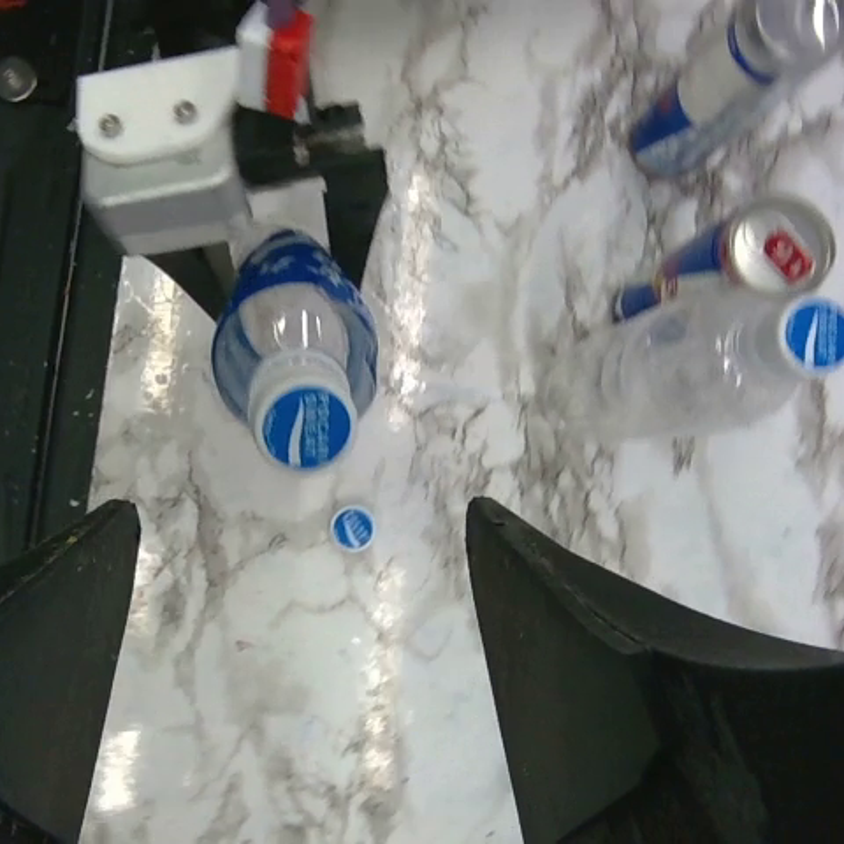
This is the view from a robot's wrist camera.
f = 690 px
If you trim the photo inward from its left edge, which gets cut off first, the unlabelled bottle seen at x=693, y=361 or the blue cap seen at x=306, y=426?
The blue cap
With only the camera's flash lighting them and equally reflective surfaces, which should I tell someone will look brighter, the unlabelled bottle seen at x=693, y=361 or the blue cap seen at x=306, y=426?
The blue cap
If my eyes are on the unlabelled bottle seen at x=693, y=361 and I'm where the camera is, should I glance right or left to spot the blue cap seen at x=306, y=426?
Left
